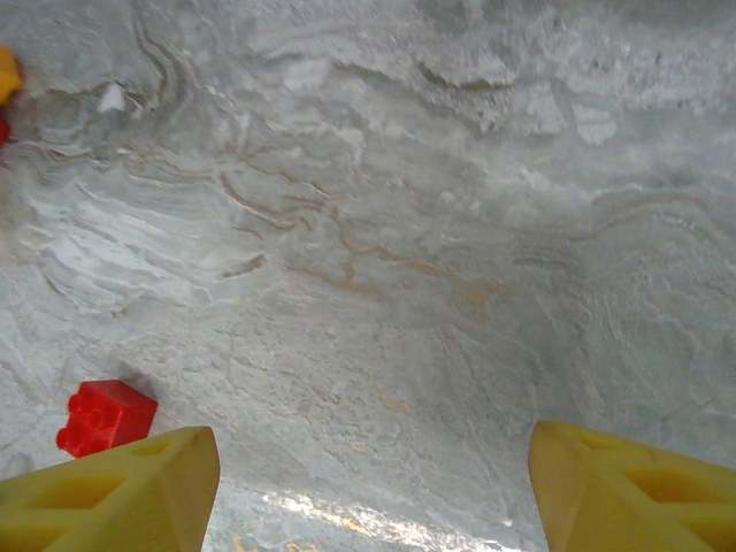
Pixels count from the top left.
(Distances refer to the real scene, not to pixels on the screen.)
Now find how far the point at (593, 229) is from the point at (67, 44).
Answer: 33.2 cm
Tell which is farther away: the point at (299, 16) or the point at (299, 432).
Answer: the point at (299, 16)
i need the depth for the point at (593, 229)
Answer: 14.6 cm
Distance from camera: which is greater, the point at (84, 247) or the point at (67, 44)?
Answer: the point at (67, 44)
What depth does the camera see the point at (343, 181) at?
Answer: 18.7 cm
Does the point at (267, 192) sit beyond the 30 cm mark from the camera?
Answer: no
